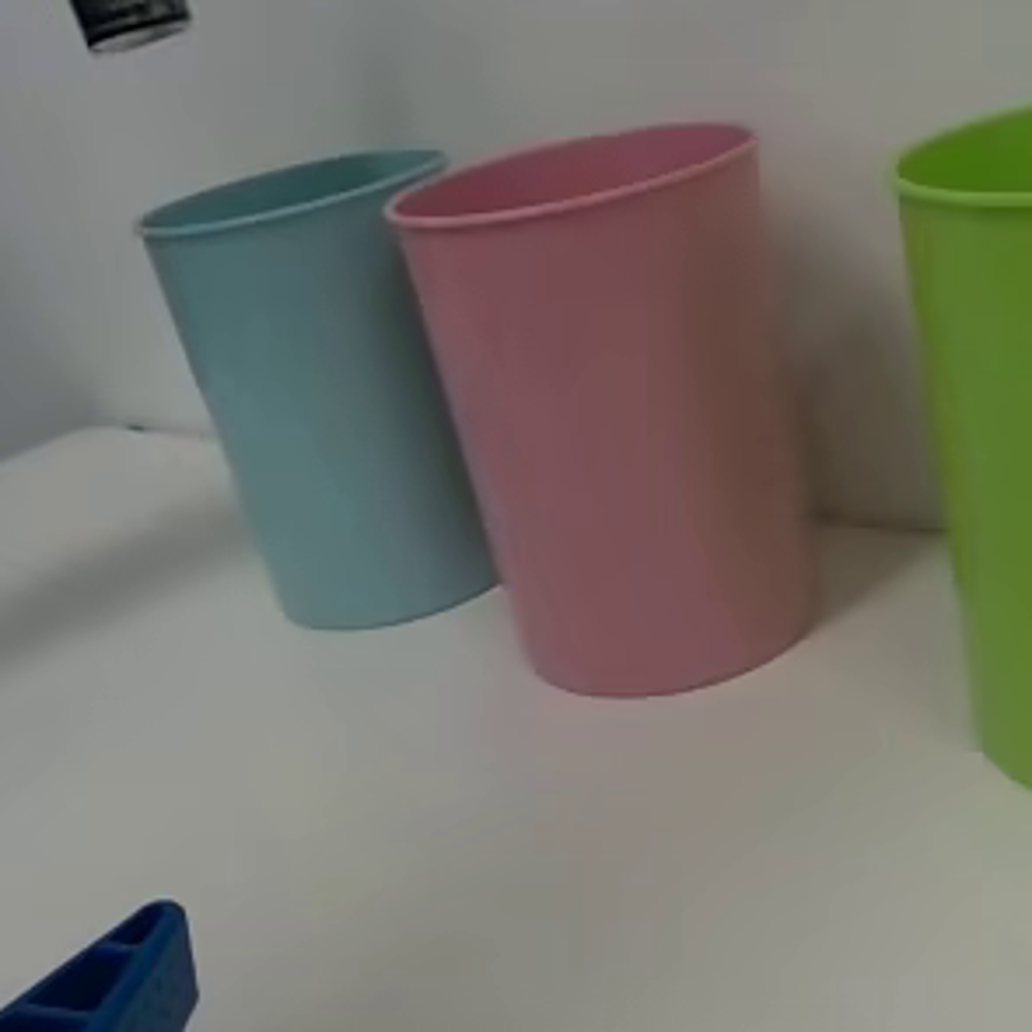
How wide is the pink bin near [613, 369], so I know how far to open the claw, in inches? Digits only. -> 5
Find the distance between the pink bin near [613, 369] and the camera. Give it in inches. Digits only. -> 21
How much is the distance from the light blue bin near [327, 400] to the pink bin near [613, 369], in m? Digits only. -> 0.20
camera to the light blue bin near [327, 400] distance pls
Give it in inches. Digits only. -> 26
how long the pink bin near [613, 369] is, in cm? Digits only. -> 26
